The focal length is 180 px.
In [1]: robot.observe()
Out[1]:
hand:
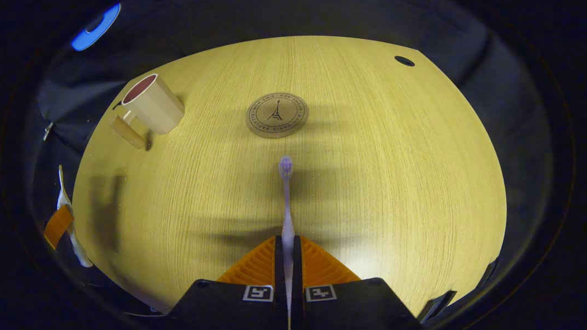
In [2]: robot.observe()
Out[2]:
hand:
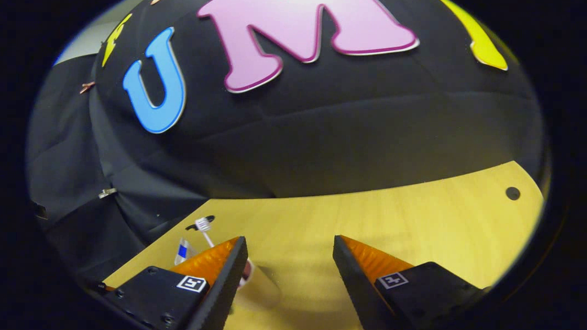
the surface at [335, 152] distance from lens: 14 in
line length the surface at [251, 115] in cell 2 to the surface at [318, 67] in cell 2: 7 in
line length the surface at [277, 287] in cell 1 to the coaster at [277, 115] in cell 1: 9 in
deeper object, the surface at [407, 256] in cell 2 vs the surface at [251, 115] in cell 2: the surface at [251, 115] in cell 2
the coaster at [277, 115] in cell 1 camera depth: 10 in
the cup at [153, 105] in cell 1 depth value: 7 in
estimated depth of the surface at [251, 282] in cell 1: 3 in
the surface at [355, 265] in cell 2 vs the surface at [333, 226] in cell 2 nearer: the surface at [355, 265] in cell 2
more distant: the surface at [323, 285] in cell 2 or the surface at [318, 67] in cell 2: the surface at [318, 67] in cell 2
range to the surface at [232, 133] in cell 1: 9 in
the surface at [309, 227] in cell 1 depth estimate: 7 in
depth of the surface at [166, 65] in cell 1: 15 in
